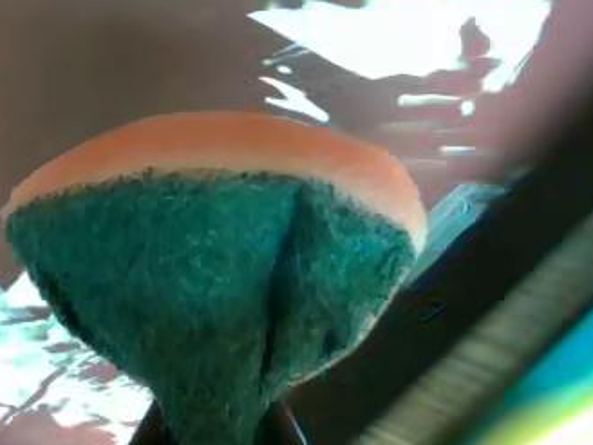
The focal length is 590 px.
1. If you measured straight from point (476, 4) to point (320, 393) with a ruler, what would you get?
12.3 cm
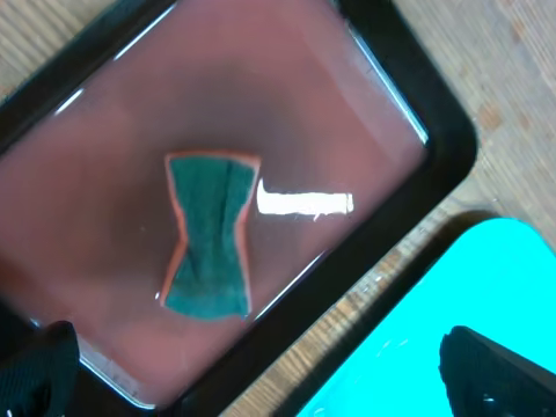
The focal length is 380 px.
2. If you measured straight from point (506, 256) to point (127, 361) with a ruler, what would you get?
27.8 cm
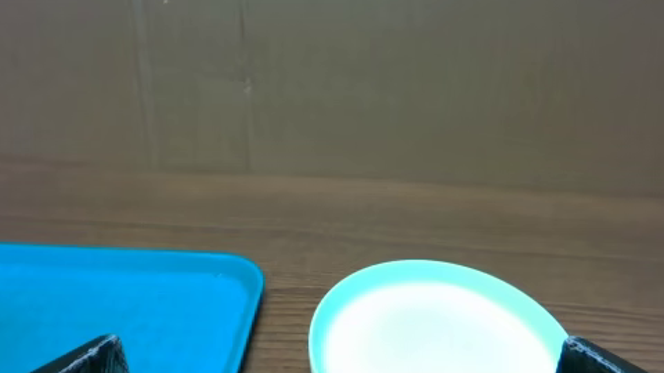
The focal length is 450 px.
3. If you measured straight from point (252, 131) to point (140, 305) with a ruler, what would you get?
31.3 cm
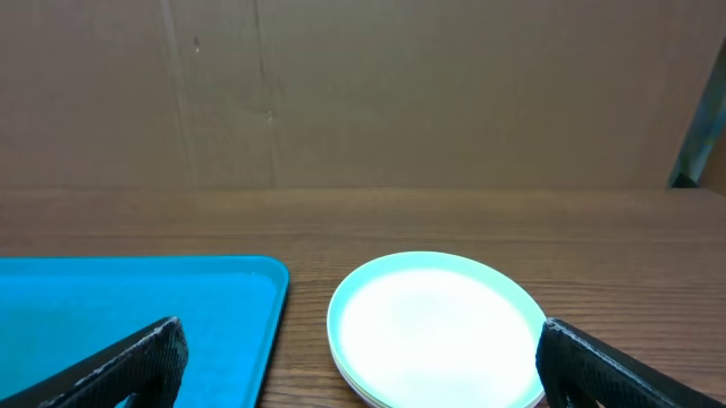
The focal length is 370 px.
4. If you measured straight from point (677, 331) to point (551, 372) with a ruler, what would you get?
33.7 cm
